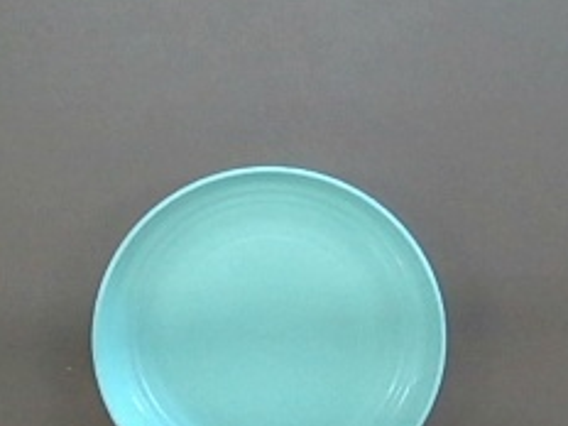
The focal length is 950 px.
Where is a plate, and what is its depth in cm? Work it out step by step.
Location: (270, 317)
Edges: (94, 339), (444, 339)
Size in the image = 444 - 94 = 350 px
Real size ≈ 19.5 cm
Depth = focal length · real size / size in the image = 950 · 19.5 / 350 = 52.9 cm
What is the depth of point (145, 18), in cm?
52.2
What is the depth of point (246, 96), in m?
0.530
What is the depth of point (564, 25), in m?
0.526
